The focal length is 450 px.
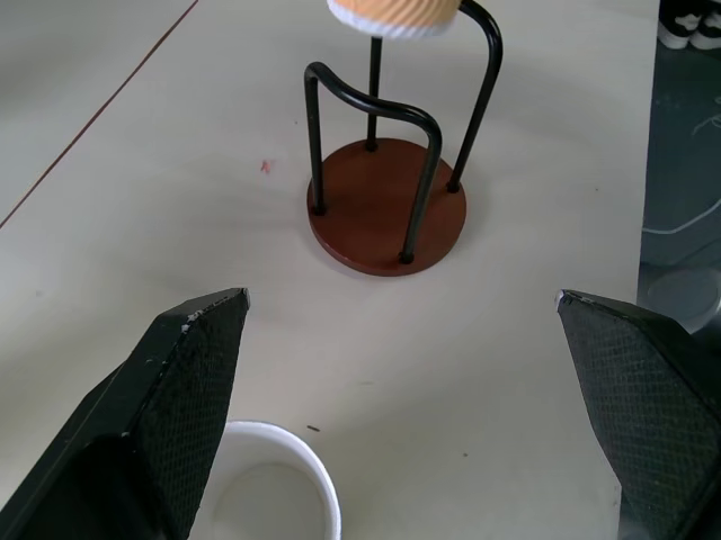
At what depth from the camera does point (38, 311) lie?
25.6cm

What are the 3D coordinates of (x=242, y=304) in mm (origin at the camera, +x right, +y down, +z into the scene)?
(-26, 7, 99)

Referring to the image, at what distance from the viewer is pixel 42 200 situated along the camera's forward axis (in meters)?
0.287

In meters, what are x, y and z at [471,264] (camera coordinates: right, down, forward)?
(0.070, -0.005, 0.282)

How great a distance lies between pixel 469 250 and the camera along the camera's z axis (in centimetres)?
28.6

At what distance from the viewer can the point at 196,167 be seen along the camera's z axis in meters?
0.304

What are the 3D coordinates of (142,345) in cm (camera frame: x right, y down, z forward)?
(-3.4, 1.2, 7.0)

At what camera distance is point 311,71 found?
0.615 ft

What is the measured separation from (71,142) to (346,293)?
22.3cm

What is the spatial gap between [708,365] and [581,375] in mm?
29

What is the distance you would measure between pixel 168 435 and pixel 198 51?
14.43 inches

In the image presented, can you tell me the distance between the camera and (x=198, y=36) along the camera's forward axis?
360 millimetres

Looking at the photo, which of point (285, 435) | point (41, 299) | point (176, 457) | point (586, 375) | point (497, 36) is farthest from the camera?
point (41, 299)

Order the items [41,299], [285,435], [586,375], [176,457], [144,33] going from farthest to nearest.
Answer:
[144,33] > [41,299] > [285,435] > [586,375] > [176,457]

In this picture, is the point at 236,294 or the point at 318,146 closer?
the point at 236,294

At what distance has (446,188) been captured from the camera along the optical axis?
11.66 inches

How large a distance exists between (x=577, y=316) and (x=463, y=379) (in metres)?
0.167

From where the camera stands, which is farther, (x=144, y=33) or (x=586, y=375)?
(x=144, y=33)

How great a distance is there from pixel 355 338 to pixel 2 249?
8.85 inches

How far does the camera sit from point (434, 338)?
261 mm

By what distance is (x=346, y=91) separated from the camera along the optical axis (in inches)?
7.07

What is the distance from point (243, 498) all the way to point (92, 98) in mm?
300

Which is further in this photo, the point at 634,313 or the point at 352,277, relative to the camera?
the point at 352,277
